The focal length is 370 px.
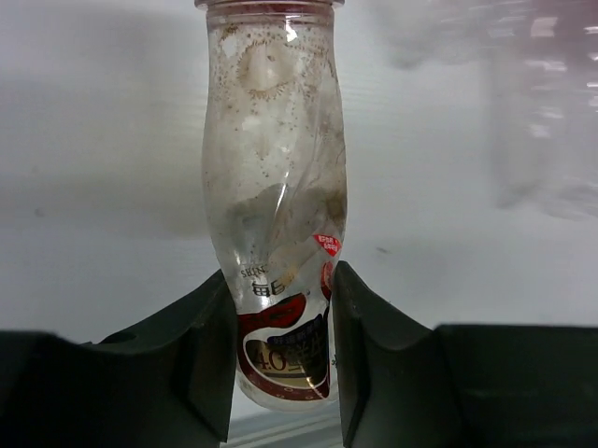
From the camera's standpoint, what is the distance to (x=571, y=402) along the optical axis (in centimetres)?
3.0

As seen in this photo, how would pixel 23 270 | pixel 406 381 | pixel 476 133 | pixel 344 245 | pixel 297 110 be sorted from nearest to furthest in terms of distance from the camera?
pixel 406 381, pixel 297 110, pixel 23 270, pixel 344 245, pixel 476 133

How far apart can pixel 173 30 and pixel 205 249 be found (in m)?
0.12

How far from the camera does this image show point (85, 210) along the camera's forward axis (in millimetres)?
185

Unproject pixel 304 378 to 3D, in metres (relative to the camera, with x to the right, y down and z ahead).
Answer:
(0.001, 0.045, 0.109)

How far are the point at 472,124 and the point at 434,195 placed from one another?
6.4cm

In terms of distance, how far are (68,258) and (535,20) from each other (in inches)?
14.66

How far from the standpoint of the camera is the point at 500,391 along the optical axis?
0.03 m

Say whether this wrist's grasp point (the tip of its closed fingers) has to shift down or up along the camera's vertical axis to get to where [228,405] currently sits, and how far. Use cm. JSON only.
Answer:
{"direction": "down", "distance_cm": 4.0}

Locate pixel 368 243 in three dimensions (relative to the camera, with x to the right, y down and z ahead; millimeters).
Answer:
(49, 10, 266)

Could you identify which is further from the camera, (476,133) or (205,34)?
(476,133)

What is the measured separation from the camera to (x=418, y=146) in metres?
0.27

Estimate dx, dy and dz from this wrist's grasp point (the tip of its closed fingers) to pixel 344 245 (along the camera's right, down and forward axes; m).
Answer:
(0.036, -0.005, 0.107)

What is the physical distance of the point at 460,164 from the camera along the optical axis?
28.8 centimetres

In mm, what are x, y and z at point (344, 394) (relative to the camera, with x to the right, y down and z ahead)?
(12, 45, 99)

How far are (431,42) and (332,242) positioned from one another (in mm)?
208

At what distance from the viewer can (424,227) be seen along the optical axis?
0.29 m

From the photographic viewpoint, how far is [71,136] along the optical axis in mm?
176

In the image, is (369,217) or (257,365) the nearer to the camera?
(257,365)

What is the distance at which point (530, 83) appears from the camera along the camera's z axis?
30.2 cm

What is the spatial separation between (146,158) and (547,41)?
32.8 cm

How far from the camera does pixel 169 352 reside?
0.07m

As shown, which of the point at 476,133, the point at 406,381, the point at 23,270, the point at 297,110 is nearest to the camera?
the point at 406,381

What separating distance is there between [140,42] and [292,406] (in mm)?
180

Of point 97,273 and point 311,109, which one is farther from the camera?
point 97,273

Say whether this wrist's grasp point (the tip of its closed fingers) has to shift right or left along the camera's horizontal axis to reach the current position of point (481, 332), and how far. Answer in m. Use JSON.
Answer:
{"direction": "right", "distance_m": 0.023}

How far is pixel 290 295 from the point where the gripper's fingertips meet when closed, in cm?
4.4
